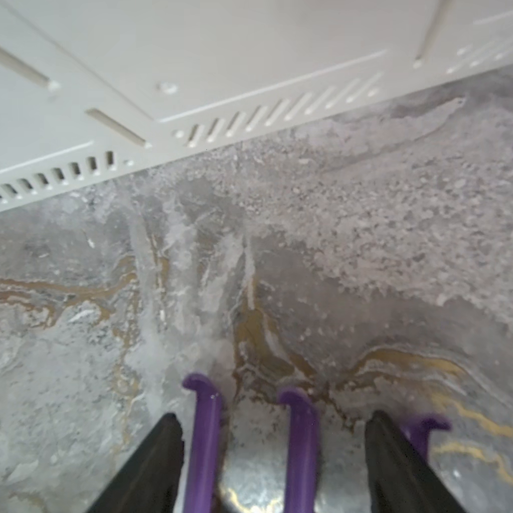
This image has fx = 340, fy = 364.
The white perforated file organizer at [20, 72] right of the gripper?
no
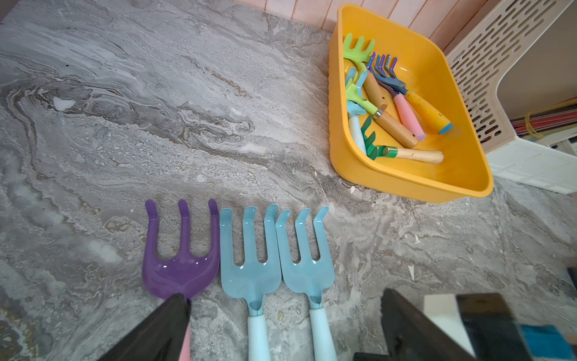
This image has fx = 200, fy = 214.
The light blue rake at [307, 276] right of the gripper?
yes
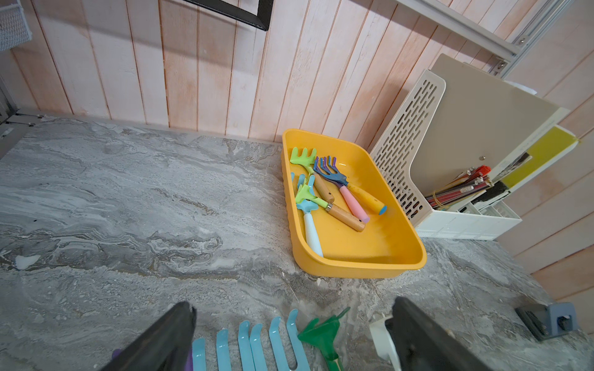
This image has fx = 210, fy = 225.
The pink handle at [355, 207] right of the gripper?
yes
